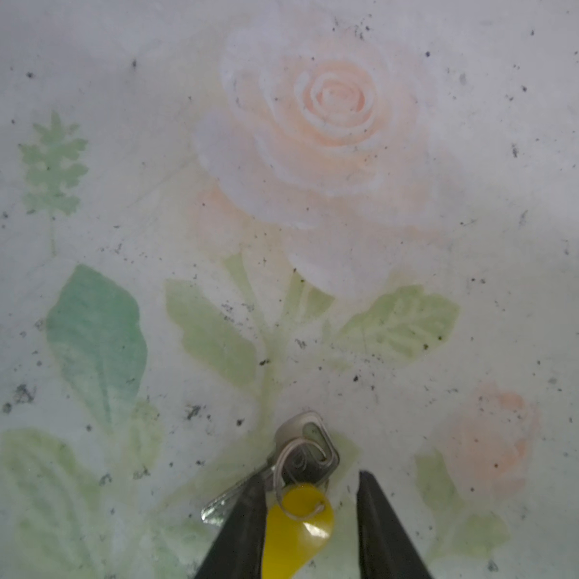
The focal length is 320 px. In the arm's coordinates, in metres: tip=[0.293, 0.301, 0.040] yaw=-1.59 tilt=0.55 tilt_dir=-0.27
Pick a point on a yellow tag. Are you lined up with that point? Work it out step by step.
Yellow tag: pixel (297, 531)
Going straight down, the gripper lands at: (295, 453)
Gap right in the image ≈ -0.001 m
Gap up in the image ≈ -0.021 m
Image right, in the arm's axes = (cos(yaw), sin(yaw)) = (cos(-1.59), sin(-1.59)) = (-0.019, -1.000)
Image up, in the arm's axes = (-sin(yaw), cos(yaw)) = (1.000, -0.019)
Move = gap right × image right + gap up × image up = -0.001 × (-0.019, -1.000) + (-0.021) × (1.000, -0.019) = (-0.021, 0.001) m
New position = tip + move = (0.293, 0.301) + (-0.021, 0.001) = (0.272, 0.302) m
Length of the move = √((-0.021)² + 0.001²) = 0.021 m
Lined up (within 0.02 m)? 0.021 ≥ 0.02, so no
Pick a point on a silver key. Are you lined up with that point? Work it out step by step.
Silver key: pixel (310, 441)
Going straight down, the gripper lands at: (295, 453)
Gap right in the image ≈ 0.006 m
Gap up in the image ≈ 0.004 m
Image right, in the arm's axes = (cos(yaw), sin(yaw)) = (cos(-1.59), sin(-1.59)) = (-0.019, -1.000)
Image up, in the arm's axes = (-sin(yaw), cos(yaw)) = (1.000, -0.019)
Move = gap right × image right + gap up × image up = 0.006 × (-0.019, -1.000) + 0.004 × (1.000, -0.019) = (0.004, -0.006) m
New position = tip + move = (0.293, 0.301) + (0.004, -0.006) = (0.297, 0.295) m
Length of the move = √(0.004² + (-0.006)²) = 0.007 m
Lined up (within 0.02 m)? 0.007 < 0.02, so yes
